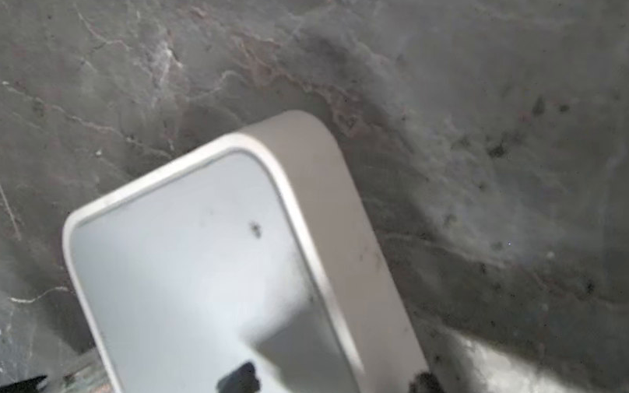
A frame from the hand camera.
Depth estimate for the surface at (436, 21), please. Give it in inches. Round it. Depth: 4in.
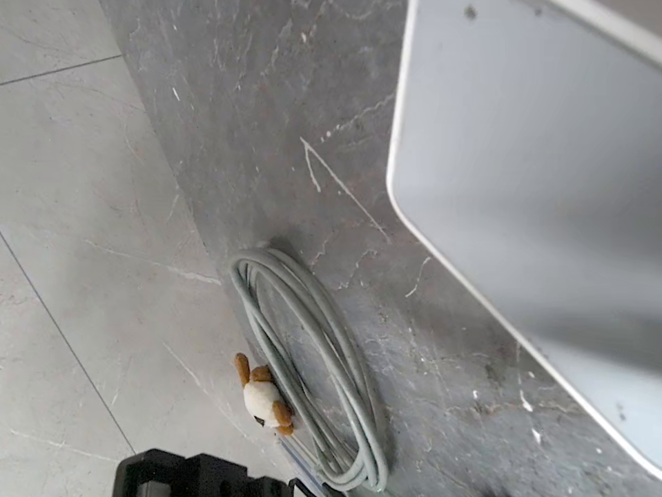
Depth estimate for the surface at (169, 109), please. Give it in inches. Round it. Depth: 17in.
